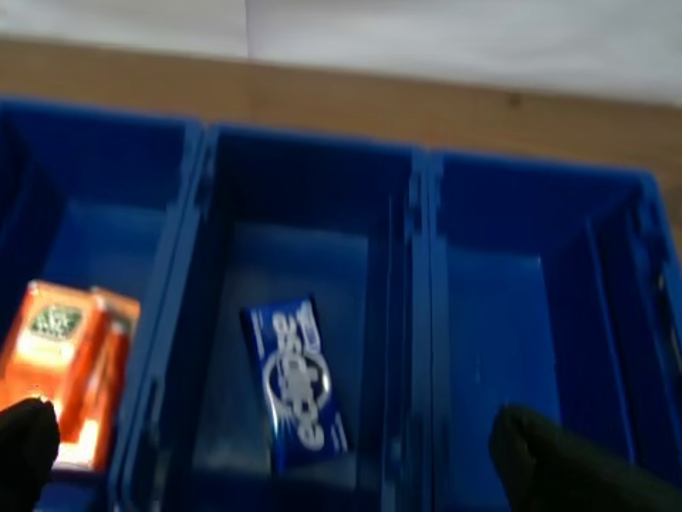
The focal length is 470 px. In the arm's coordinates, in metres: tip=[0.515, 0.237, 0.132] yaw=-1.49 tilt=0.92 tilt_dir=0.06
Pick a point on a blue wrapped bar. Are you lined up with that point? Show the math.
Blue wrapped bar: pixel (296, 383)
Where the gripper would land, going straight down: (273, 437)
Offset right in the image ≈ 0.010 m
Offset up in the image ≈ 0.024 m
Image right, in the arm's axes = (cos(yaw), sin(yaw)) = (cos(-1.49), sin(-1.49)) = (0.081, -0.997)
Image up, in the arm's axes = (-sin(yaw), cos(yaw)) = (0.997, 0.081)
Move = offset right × image right + offset up × image up = 0.010 × (0.081, -0.997) + 0.024 × (0.997, 0.081) = (0.025, -0.008) m
New position = tip + move = (0.515, 0.237) + (0.025, -0.008) = (0.540, 0.229) m
Distance to move = √(0.025² + (-0.008)²) = 0.026 m
Lined up (within 0.02 m)? 0.026 ≥ 0.02, so no
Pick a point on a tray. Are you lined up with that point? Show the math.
Tray: pixel (424, 214)
Where the gripper would land, going straight down: (273, 437)
Offset right in the image ≈ 0.059 m
Offset up in the image ≈ 0.085 m
Image right, in the arm's axes = (cos(yaw), sin(yaw)) = (cos(-1.49), sin(-1.49)) = (0.081, -0.997)
Image up, in the arm's axes = (-sin(yaw), cos(yaw)) = (0.997, 0.081)
Move = offset right × image right + offset up × image up = 0.059 × (0.081, -0.997) + 0.085 × (0.997, 0.081) = (0.090, -0.052) m
New position = tip + move = (0.515, 0.237) + (0.090, -0.052) = (0.605, 0.185) m
Distance to move = √(0.090² + (-0.052)²) = 0.104 m
Lined up (within 0.02 m)? 0.104 ≥ 0.02, so no
